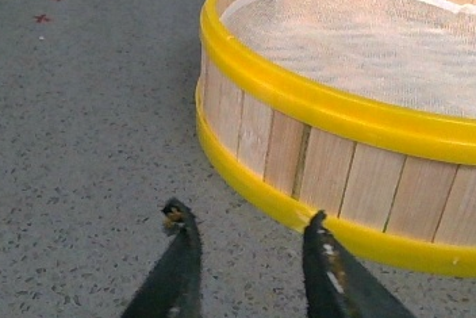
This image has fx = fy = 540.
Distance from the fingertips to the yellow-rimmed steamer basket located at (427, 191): 116 mm.
